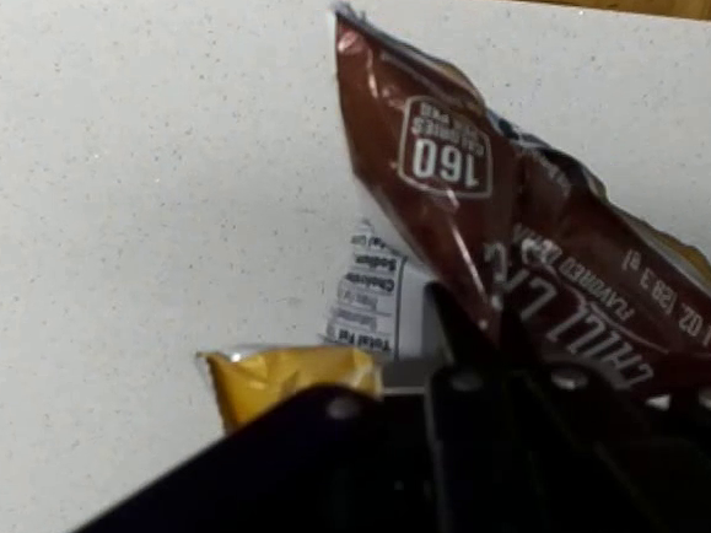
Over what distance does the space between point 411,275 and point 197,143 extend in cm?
49.0

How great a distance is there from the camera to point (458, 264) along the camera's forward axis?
0.154 m

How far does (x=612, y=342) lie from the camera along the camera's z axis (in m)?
0.163

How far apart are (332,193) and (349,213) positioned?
19 millimetres

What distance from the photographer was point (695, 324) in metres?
0.164

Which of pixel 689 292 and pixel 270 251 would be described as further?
pixel 270 251

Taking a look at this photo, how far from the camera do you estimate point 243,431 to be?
11.5 cm

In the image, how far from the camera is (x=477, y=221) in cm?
15.4

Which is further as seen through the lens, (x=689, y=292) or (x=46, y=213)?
(x=46, y=213)

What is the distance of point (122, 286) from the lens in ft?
2.179

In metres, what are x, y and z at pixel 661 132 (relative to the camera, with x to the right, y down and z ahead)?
(0.210, -0.093, 0.630)

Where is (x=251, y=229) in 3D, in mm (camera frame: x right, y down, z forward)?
(-77, -27, 650)

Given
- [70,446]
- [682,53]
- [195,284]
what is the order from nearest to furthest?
1. [682,53]
2. [195,284]
3. [70,446]

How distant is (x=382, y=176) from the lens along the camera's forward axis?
158 mm

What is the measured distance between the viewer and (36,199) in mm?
641

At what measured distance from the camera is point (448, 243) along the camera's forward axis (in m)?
0.154

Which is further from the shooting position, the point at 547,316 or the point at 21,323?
the point at 21,323

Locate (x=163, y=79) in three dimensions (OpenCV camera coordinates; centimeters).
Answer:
(-13.3, -13.0, 61.3)

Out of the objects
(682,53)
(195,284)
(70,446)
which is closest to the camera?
(682,53)

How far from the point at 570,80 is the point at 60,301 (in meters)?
0.403

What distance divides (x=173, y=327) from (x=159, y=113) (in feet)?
0.535

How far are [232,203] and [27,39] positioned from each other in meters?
0.181

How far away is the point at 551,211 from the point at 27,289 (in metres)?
0.577
